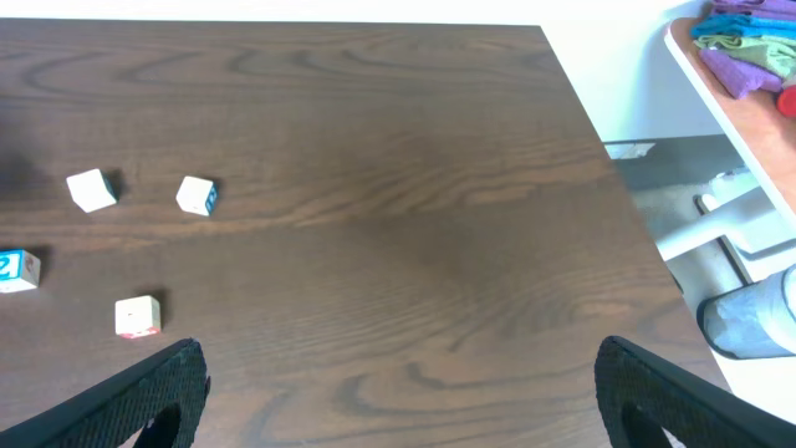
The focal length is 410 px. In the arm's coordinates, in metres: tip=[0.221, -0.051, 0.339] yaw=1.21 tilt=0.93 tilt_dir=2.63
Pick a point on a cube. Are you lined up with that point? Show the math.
Cube: pixel (197, 194)
Where the gripper would land if lowered straight down: (326, 420)
Error right in the picture ≈ -0.161 m
Error up in the picture ≈ 0.218 m
Picture right, in the arm's axes = (cos(yaw), sin(yaw)) = (cos(1.21), sin(1.21)) = (0.353, 0.936)
Picture up, in the arm's axes = (-sin(yaw), cos(yaw)) = (-0.936, 0.353)
Move = error right · picture right + error up · picture up = -0.161 · (0.353, 0.936) + 0.218 · (-0.936, 0.353) = (-0.261, -0.074) m
Goal = tip + move = (0.221, -0.051) + (-0.261, -0.074) = (-0.040, -0.125) m
Distance to move = √((-0.261)² + (-0.074)²) = 0.271 m
Lined up (within 0.02 m)? 0.271 ≥ 0.02, so no
